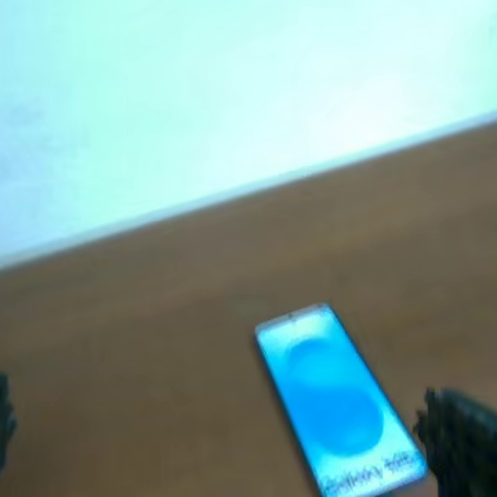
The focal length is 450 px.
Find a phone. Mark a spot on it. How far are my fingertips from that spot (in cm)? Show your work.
Where the fingertips would meet: at (220, 408), depth ≈ 9.5 cm
Phone: at (363, 454), depth ≈ 31.5 cm
Ahead = object depth - fingertip depth = 31.5 - 9.5 = 22.0 cm
Right of the fingertips ≈ 9.9 cm
Down from the fingertips ≈ 11.1 cm
Distance = sqrt(ahead^2 + right^2 + down^2) = sqrt(22.0^2 + 9.9^2 + 11.1^2) = 26.6 cm
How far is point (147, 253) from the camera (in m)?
0.540
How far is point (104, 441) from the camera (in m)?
0.368
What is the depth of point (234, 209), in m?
0.576
